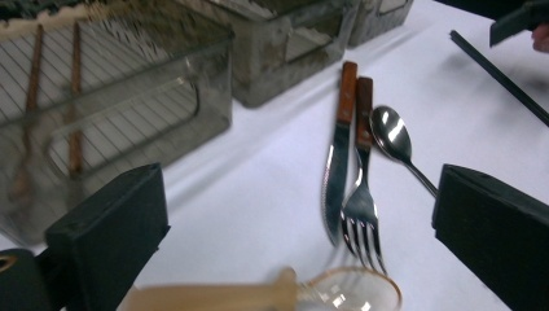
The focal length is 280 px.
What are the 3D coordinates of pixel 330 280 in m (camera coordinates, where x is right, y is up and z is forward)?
(0.030, -0.067, 0.151)

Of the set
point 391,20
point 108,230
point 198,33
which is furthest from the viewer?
point 391,20

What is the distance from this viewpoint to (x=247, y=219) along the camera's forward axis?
0.581ft

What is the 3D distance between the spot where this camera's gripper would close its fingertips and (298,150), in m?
0.107

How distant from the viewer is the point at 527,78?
339mm

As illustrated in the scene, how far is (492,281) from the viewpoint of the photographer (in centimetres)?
6.9

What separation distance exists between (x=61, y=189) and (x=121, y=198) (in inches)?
4.20

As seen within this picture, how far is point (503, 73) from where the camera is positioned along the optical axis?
33.3 cm

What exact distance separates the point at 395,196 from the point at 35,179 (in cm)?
21.1

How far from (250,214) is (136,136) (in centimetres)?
10.6

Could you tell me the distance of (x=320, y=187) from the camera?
20.0cm

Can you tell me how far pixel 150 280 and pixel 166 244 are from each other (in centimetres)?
2.0

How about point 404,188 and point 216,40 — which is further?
point 404,188

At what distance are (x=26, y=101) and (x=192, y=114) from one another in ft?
0.491

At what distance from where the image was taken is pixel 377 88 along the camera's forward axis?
0.291m

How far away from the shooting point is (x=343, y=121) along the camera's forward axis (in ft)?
0.777

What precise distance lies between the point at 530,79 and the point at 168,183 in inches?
16.63

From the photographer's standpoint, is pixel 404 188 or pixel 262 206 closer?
pixel 262 206

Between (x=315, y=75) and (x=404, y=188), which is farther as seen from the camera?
(x=315, y=75)

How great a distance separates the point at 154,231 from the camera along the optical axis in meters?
0.080

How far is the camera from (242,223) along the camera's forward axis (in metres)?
0.175

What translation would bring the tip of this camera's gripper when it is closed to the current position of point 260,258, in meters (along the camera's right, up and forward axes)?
(-0.018, -0.052, 0.048)

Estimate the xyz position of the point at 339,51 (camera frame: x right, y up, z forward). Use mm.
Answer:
(70, 113, 302)

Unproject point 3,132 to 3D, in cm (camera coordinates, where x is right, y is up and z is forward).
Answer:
(-10.5, 0.9, 10.8)

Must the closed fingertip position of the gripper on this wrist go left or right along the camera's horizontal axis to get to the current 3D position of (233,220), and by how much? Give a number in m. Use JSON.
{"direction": "left", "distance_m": 0.035}

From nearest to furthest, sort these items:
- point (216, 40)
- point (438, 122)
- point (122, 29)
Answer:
point (216, 40) < point (438, 122) < point (122, 29)

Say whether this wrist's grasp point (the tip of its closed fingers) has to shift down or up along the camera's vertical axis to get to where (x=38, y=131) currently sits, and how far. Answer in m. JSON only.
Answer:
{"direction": "up", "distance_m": 0.018}
